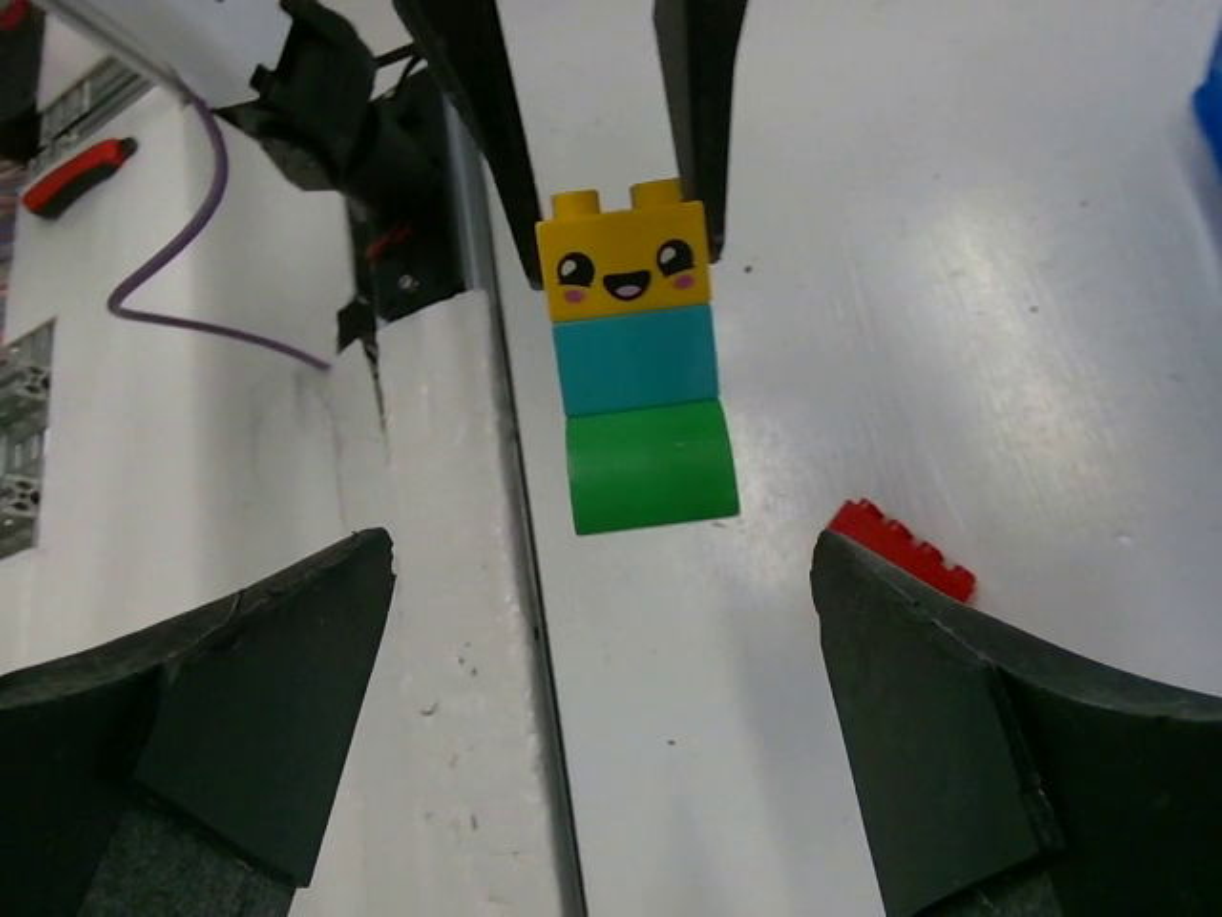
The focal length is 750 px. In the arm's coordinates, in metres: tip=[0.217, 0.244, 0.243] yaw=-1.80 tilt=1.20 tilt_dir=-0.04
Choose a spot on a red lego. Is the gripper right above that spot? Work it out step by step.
Red lego: at (860, 520)
Where the gripper would land: (599, 547)
Offset right in the picture ≈ 0.019 m
Offset up in the picture ≈ 0.040 m
Picture right, in the arm's axes = (cos(yaw), sin(yaw)) = (cos(-1.80), sin(-1.80)) = (-0.227, -0.974)
Picture up, in the arm's axes = (-sin(yaw), cos(yaw)) = (0.974, -0.227)
Move = offset right · picture right + offset up · picture up = 0.019 · (-0.227, -0.974) + 0.040 · (0.974, -0.227) = (0.035, -0.028) m
Goal = tip + move = (0.217, 0.244) + (0.035, -0.028) = (0.252, 0.216) m
Distance to move = √(0.035² + (-0.028)²) = 0.045 m
Lined up (within 0.02 m)? 0.045 ≥ 0.02, so no
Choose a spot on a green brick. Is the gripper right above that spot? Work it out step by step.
Green brick: at (655, 467)
Where the gripper would land: (599, 547)
Offset right in the picture ≈ 0.014 m
Offset up in the picture ≈ 0.014 m
Picture right, in the arm's axes = (cos(yaw), sin(yaw)) = (cos(-1.80), sin(-1.80)) = (-0.227, -0.974)
Picture up, in the arm's axes = (-sin(yaw), cos(yaw)) = (0.974, -0.227)
Move = offset right · picture right + offset up · picture up = 0.014 · (-0.227, -0.974) + 0.014 · (0.974, -0.227) = (0.010, -0.017) m
Goal = tip + move = (0.217, 0.244) + (0.010, -0.017) = (0.227, 0.227) m
Distance to move = √(0.010² + (-0.017)²) = 0.01972 m
Lined up (within 0.02 m)? 0.01972 < 0.02, so yes
